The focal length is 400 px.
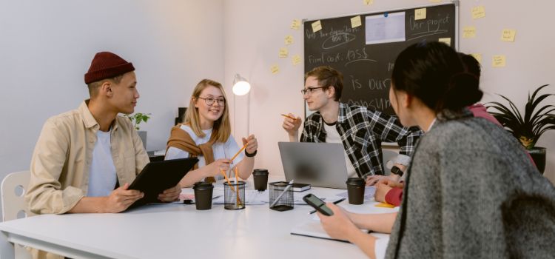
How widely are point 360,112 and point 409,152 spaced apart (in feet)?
1.29

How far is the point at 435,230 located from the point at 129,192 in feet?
3.58

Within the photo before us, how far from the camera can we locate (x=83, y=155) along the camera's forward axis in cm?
161

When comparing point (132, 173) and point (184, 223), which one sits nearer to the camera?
point (184, 223)

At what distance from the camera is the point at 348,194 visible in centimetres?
155

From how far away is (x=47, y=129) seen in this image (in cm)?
153

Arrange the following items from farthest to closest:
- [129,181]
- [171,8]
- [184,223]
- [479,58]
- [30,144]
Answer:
[171,8] → [479,58] → [30,144] → [129,181] → [184,223]

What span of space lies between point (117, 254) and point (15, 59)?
1902 millimetres

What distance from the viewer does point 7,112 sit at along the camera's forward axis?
2314mm

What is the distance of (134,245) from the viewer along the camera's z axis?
1.06m

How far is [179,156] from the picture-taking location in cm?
214

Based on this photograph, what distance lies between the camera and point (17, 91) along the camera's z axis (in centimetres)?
236

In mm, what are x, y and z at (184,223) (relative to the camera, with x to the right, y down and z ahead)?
(-298, 303, 1279)

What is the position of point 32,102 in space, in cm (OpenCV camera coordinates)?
(-151, -17, 245)

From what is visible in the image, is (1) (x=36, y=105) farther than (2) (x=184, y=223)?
Yes

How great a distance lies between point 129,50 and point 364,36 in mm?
1896

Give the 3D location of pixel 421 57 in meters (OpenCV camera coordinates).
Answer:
(0.27, -0.13, 0.74)

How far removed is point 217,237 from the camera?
1.11 meters

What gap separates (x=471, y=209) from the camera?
63 centimetres

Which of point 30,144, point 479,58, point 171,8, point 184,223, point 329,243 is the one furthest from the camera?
point 171,8

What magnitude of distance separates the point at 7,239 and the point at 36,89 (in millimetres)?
1405

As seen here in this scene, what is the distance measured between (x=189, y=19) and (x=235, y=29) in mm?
522
